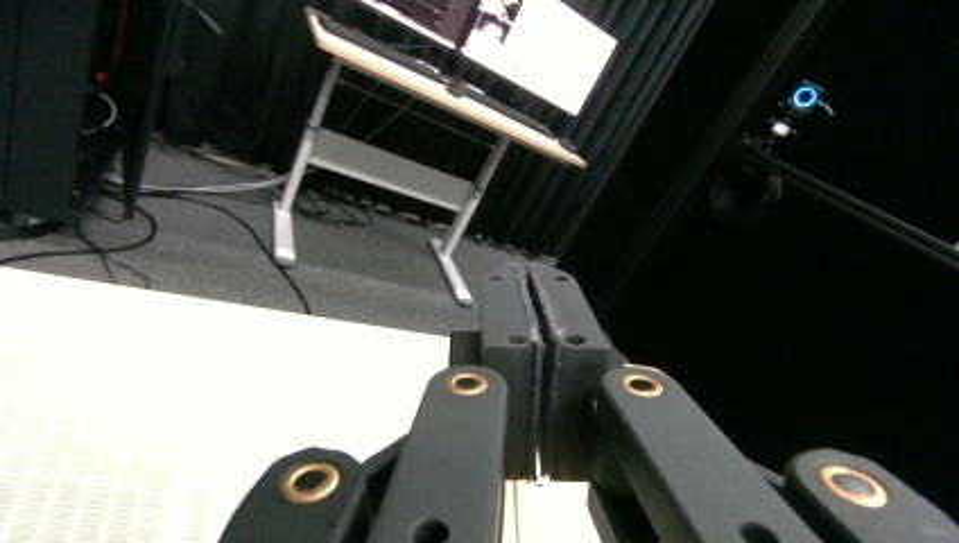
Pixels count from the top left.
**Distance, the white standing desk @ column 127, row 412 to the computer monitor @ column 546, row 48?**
The estimated distance from the computer monitor @ column 546, row 48 to the white standing desk @ column 127, row 412 is 200.0 cm.

